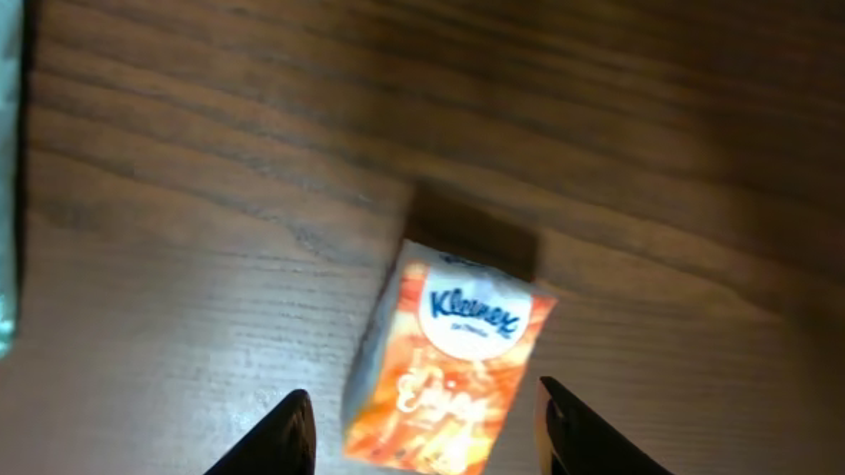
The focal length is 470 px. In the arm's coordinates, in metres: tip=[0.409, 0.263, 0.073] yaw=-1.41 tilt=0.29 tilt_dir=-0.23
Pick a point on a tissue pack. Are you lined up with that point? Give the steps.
Tissue pack: at (449, 364)
Spot straight below the gripper: (393, 341)
Gap right in the picture ≈ 0.017 m
Gap up in the picture ≈ -0.007 m
Picture right, in the arm's axes = (cos(yaw), sin(yaw)) = (cos(-1.41), sin(-1.41)) = (0.160, -0.987)
Picture up, in the arm's axes = (-sin(yaw), cos(yaw)) = (0.987, 0.160)
Move = gap right * picture right + gap up * picture up = 0.017 * (0.160, -0.987) + (-0.007) * (0.987, 0.160) = (-0.004, -0.018) m
Goal = tip + move = (0.409, 0.263) + (-0.004, -0.018) = (0.405, 0.245) m
Length of the move = sqrt((-0.004)^2 + (-0.018)^2) = 0.018 m
Lined up (within 0.02 m)? 0.018 < 0.02, so yes
